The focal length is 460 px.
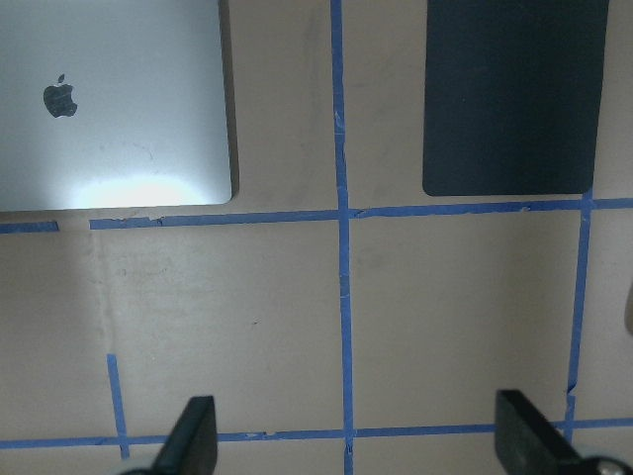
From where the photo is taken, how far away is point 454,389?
1.604 feet

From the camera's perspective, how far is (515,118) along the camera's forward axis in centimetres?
42.9

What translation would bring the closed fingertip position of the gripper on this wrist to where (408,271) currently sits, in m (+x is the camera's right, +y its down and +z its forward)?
(0.079, -0.023, 0.303)

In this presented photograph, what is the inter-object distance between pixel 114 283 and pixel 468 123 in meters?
0.381

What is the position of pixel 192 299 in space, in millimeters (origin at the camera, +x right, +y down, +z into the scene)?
(-129, 63, 469)

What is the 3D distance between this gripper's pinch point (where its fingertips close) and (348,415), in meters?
0.361

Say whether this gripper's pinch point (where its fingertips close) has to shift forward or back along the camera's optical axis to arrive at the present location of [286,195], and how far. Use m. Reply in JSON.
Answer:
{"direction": "forward", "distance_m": 0.288}

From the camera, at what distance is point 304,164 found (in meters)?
0.442

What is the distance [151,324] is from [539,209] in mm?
406

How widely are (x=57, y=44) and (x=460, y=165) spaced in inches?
15.22

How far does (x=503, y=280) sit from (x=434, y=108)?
185 mm

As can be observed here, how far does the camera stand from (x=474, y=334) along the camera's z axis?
477mm

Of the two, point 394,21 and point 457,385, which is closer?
point 394,21

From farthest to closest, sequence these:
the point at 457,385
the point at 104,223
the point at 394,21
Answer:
1. the point at 457,385
2. the point at 104,223
3. the point at 394,21

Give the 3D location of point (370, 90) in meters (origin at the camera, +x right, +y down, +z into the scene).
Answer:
(0.048, -0.136, 0.427)

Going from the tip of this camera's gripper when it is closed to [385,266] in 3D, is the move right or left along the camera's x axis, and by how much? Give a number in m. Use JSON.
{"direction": "right", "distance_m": 0.055}

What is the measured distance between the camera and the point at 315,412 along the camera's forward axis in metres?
0.494

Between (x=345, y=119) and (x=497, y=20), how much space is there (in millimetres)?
161

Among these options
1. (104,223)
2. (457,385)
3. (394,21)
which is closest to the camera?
(394,21)

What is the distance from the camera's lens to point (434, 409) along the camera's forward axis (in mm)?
493

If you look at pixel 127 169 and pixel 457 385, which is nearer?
pixel 127 169

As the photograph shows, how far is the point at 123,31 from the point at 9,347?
1.127 ft

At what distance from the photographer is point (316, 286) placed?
0.466 metres

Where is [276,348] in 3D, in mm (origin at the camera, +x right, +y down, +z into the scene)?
(-44, 116, 480)

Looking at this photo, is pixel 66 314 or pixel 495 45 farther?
pixel 66 314

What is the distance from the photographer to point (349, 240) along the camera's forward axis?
456mm

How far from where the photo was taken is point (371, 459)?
0.505 m
